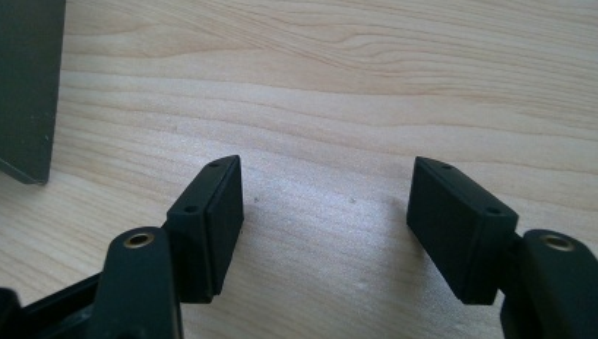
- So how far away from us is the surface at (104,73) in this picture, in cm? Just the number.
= 13.8
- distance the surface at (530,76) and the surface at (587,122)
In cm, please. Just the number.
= 2.9
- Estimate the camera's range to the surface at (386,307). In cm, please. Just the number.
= 9.2
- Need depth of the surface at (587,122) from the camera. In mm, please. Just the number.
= 126
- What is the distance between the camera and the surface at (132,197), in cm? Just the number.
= 10.8
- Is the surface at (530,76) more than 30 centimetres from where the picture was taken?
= No.
